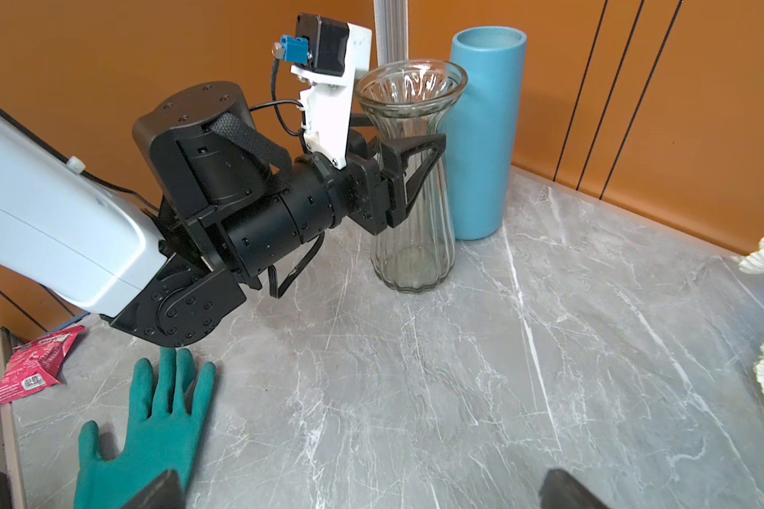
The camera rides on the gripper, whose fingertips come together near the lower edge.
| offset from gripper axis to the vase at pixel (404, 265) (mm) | right by 55 / down by 92 |
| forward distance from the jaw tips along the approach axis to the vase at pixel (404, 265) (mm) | 331 |
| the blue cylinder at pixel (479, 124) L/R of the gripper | right |
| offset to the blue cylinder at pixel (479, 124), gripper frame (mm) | right by 129 / up by 54 / forward by 347 |
